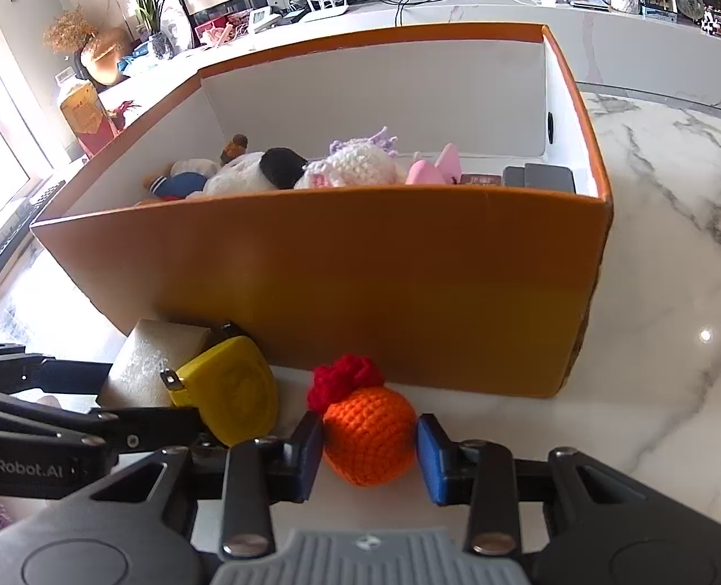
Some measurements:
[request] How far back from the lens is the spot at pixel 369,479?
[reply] about 13.5 centimetres
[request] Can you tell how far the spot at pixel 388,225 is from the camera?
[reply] about 13.0 centimetres
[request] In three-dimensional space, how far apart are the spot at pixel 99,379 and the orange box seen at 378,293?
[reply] about 16.4 centimetres
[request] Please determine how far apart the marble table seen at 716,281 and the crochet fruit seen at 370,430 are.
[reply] about 24.4 centimetres
